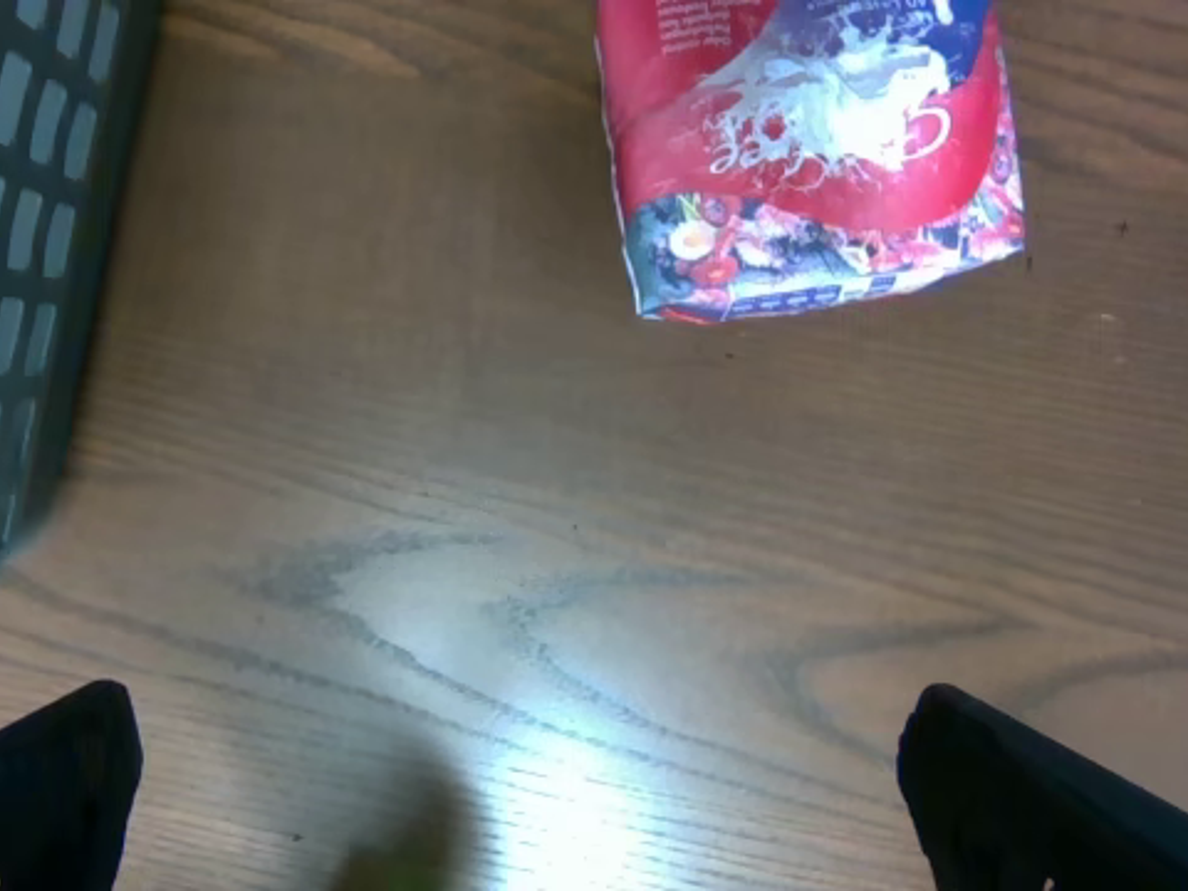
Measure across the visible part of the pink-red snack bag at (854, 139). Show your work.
Physical size ≈ 13.3 cm
Opposite edges: (614, 165), (1010, 123)
Size in pixels = sqrt((1010 - 614)^2 + (165 - 123)^2) = 398 px
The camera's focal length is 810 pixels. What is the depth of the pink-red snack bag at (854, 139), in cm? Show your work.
Distance from the camera = focal length * physical size / size in pixels = 810 * 13.3 / 398 = 27.1 cm
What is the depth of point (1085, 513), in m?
0.325
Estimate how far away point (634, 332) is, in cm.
33.1
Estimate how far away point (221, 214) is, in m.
0.338
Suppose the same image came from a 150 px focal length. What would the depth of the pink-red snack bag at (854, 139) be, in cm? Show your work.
Distance from the camera = focal length * physical size / size in pixels = 150 * 13.3 / 398 = 5.0 cm
